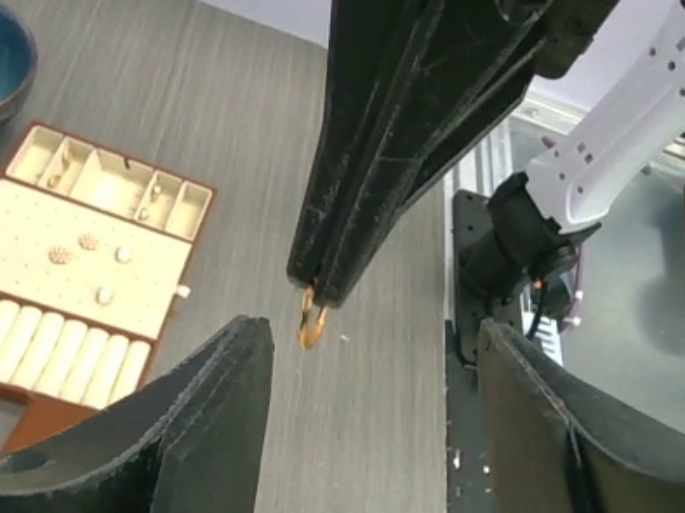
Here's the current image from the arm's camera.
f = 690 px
Question: What is the depth value of the point at (58, 510)? Roughly is fine.
Answer: ~5 cm.

Question: Distance of the point at (58, 510) relative to the point at (294, 28)? Roughly is fine.
Answer: ~78 cm.

Question: how far is it the point at (148, 501) to the point at (119, 129)
Roughly is fine.
Answer: ~59 cm.

Question: the depth at the point at (119, 129)? Roughly is fine.
Answer: ~61 cm.

